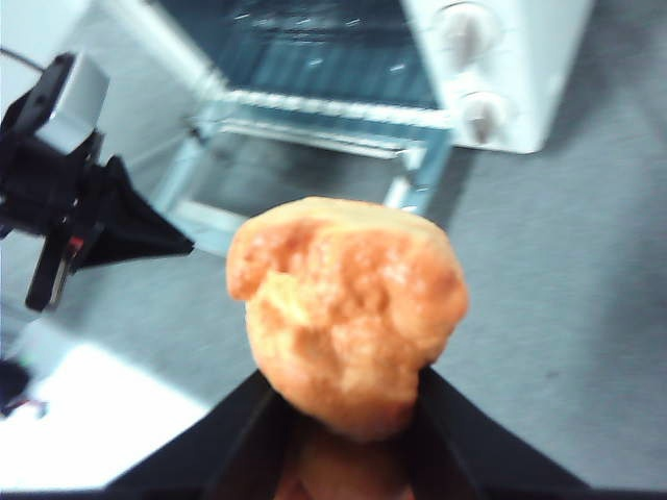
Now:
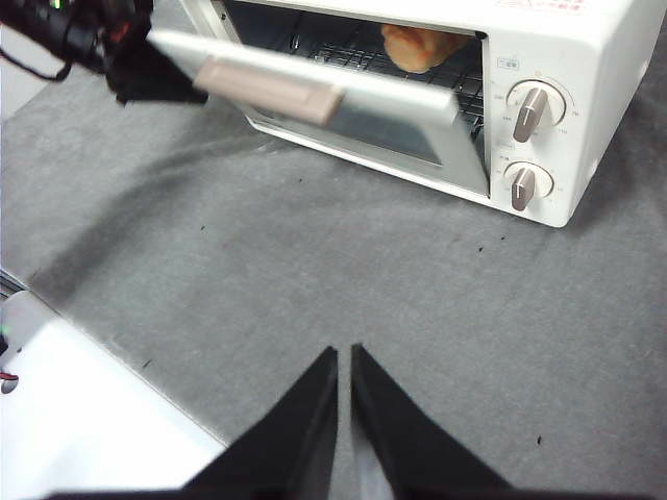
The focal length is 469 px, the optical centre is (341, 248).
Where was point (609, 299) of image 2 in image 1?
[598, 217]
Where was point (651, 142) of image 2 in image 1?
[624, 37]
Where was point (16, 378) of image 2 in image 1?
[46, 404]
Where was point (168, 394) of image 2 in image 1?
[184, 393]
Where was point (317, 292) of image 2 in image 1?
hidden
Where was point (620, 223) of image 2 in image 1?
[601, 133]
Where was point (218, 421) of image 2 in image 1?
hidden
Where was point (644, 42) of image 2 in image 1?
out of view
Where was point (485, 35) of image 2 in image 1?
out of view
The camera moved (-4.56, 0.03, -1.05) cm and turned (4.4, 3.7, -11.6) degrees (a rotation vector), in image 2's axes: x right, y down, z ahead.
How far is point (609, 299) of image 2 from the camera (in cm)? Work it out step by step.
In image 1: (598, 217)
Lens distortion: small
Corrected for the turn = (598, 217) rotated by (-4.4, -3.7, 11.6) degrees = (558, 301)
Parallax in x = 558 - 609 = -51 px
Pixels from centre = 558 - 341 = 217 px
Depth = (focal length * move right - pixels from centre * move ahead) / parallax = (469 * (-4.56) - 217 * (-1.05)) / (-51) = (-2138.64 - (-227.85)) / (-51) = -1910.79 / (-51) = 37.5 cm
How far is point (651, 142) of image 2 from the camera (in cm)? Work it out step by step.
In image 1: (624, 37)
Lens distortion: small
Corrected for the turn = (624, 37) rotated by (-4.4, -3.7, 11.6) degrees = (608, 139)
Parallax in x = 608 - 651 = -43 px
Pixels from centre = 608 - 341 = 267 px
Depth = (focal length * move right - pixels from centre * move ahead) / parallax = (469 * (-4.56) - 267 * (-1.05)) / (-43) = (-2138.64 - (-280.35)) / (-43) = -1858.29 / (-43) = 43.2 cm
